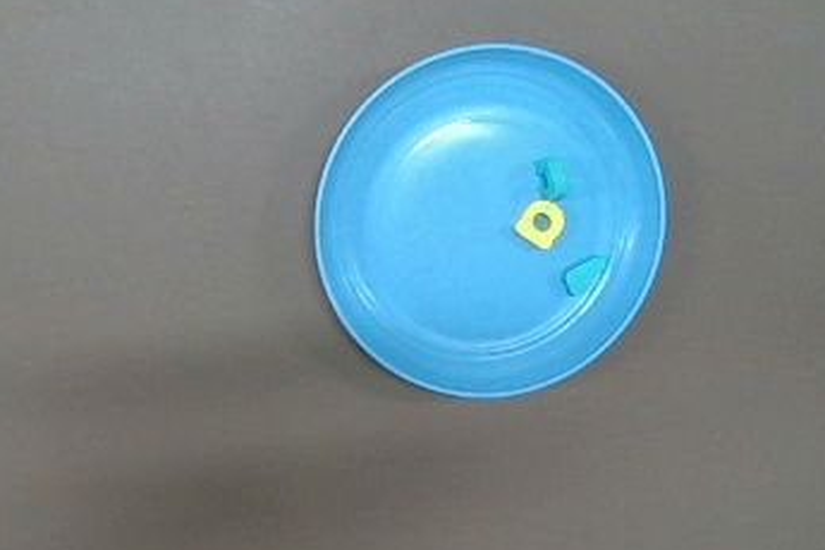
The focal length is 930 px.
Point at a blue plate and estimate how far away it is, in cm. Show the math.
Pixel: (457, 304)
Opposite edges: (490, 44), (490, 395)
Span in pixels = 395 − 44 = 351 px
True span ≈ 19.7 cm
Distance = focal length × true span / span in pixels = 930 × 19.7 / 351 = 52.2 cm
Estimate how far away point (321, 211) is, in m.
0.515
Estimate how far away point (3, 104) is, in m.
0.519
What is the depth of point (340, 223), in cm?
52.4
